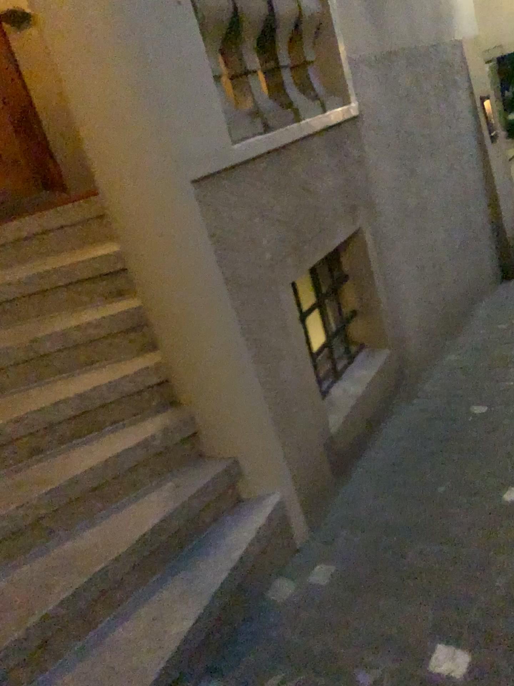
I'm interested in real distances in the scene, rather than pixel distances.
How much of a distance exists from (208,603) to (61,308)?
3.90ft

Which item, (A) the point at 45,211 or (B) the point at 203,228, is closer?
(B) the point at 203,228

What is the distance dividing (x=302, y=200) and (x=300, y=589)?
149 cm

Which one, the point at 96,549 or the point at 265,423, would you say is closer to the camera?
the point at 96,549

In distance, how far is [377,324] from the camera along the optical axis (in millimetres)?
3041

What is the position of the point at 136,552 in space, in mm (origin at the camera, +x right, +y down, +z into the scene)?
(-360, 654, 1728)

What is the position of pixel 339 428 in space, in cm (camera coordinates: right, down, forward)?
(38, 42, 259)

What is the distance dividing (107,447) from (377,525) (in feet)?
3.43

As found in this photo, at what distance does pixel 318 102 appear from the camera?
2.67 m

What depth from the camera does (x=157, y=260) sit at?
5.64ft

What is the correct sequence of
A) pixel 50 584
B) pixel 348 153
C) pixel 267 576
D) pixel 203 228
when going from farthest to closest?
pixel 348 153 > pixel 267 576 > pixel 203 228 > pixel 50 584

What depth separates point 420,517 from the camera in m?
2.15

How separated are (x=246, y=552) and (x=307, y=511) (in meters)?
0.52

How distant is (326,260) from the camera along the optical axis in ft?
9.63

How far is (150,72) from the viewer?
1607mm

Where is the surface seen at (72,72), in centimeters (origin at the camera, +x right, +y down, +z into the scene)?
(-49, -71, 154)

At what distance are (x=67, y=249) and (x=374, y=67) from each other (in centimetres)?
205

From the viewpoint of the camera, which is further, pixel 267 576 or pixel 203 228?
pixel 267 576

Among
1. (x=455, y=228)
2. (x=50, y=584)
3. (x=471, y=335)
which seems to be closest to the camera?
(x=50, y=584)

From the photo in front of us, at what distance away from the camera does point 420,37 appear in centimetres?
400

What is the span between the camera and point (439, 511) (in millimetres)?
2164

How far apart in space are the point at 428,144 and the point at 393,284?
1.37 metres

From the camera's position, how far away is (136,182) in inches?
64.4
